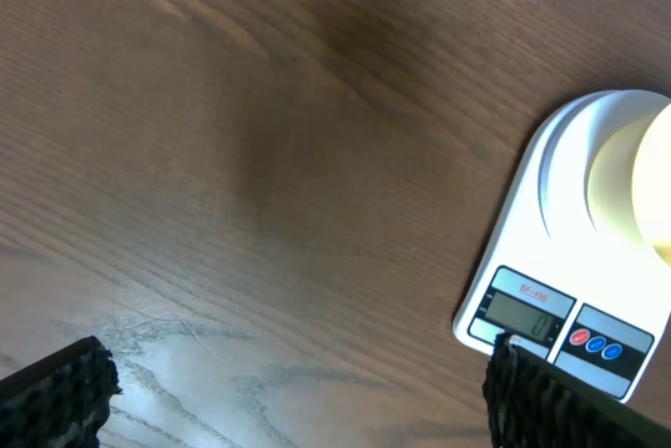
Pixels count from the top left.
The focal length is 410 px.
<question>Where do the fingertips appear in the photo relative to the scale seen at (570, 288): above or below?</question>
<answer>below</answer>
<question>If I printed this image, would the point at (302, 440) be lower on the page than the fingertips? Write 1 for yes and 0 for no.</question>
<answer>1</answer>
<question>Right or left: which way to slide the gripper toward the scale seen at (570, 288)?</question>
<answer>right</answer>
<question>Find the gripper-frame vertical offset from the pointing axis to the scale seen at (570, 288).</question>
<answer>down 9.6 cm</answer>
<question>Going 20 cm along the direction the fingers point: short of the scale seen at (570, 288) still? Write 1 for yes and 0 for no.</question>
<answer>0</answer>
